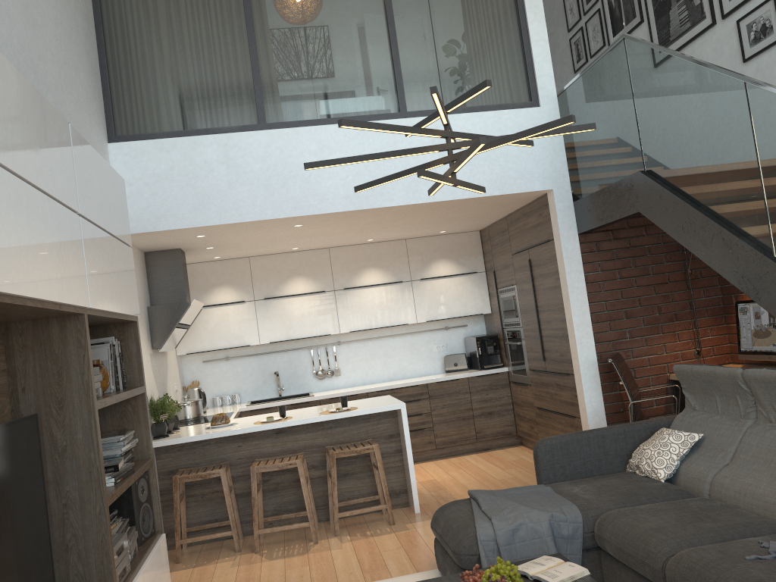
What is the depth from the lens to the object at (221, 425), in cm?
537.6
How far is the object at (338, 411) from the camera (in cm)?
532.5
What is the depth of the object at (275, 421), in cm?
527.1
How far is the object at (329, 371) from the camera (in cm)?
751.4
